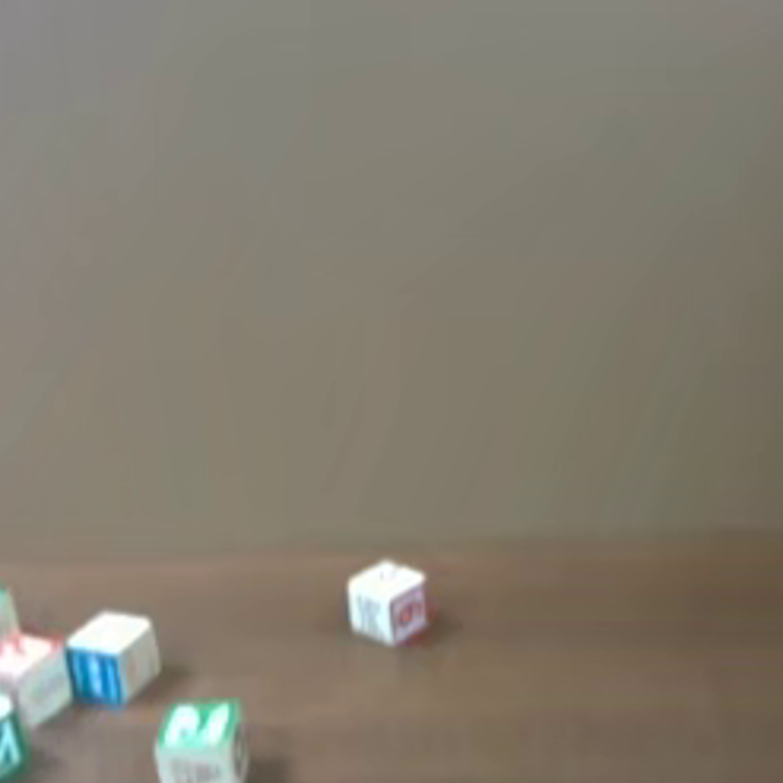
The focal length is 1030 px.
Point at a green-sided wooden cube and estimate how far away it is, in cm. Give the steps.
Pixel: (201, 746)
Edges: (156, 754), (245, 754)
Apparent span = 245 - 156 = 89 px
True span ≈ 3.5 cm
Distance = focal length × true span / apparent span = 1030 × 3.5 / 89 = 40.5 cm
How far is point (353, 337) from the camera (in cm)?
60.2
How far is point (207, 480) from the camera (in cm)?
63.2
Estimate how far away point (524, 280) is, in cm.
59.3
